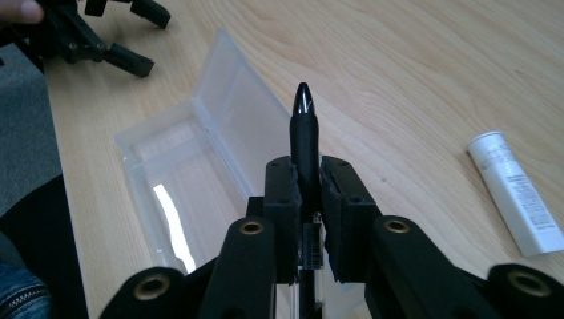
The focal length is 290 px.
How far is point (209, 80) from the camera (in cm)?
29.1
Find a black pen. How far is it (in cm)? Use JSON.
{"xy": [303, 126], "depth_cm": 9.7}
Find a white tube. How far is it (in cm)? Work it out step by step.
Pixel: (535, 230)
Edges: (482, 135), (546, 251)
Span in the image = sqrt((546 - 482)^2 + (251 - 135)^2) = 132 px
Physical span: about 8.4 cm
Depth = focal length * physical span / span in the image = 290 * 8.4 / 132 = 18.5 cm
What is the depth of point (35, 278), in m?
0.26
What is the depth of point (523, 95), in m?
0.26
